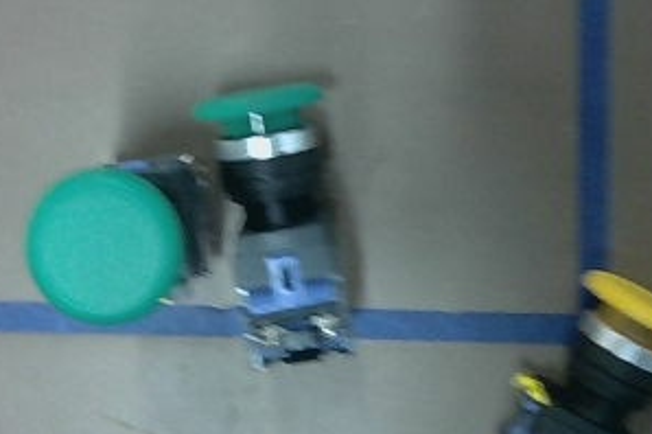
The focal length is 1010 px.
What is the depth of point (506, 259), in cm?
32.4
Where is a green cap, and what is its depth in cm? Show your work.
Location: (103, 231)
Endpoints: (27, 246), (182, 246)
Size in the image = 182 − 27 = 155 px
True size ≈ 3.8 cm
Distance = focal length × true size ÷ size in the image = 1010 × 3.8 ÷ 155 = 24.8 cm
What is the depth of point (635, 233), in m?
0.32
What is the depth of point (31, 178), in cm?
32.1
